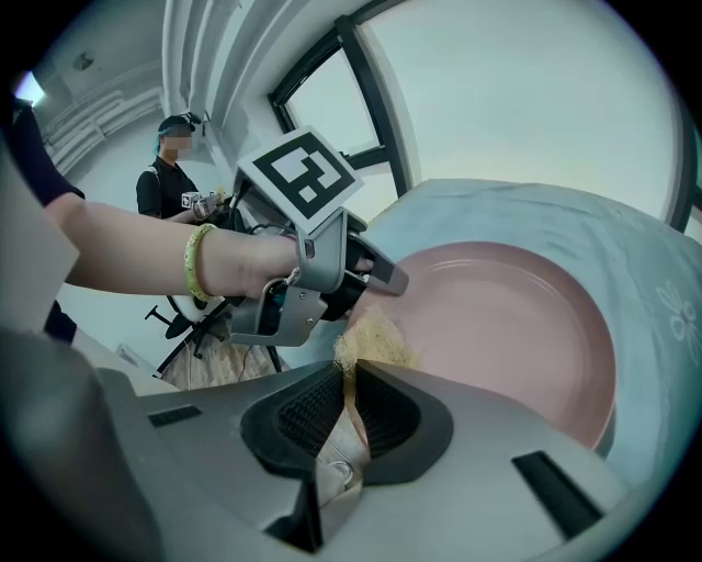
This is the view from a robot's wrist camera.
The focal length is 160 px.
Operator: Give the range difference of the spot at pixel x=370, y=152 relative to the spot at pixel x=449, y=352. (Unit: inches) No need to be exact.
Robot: approximately 31 inches
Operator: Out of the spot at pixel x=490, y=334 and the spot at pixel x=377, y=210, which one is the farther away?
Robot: the spot at pixel x=377, y=210
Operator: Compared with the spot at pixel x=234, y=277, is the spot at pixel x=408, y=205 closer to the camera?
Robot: no
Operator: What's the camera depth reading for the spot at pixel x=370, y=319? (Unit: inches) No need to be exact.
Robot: approximately 5 inches
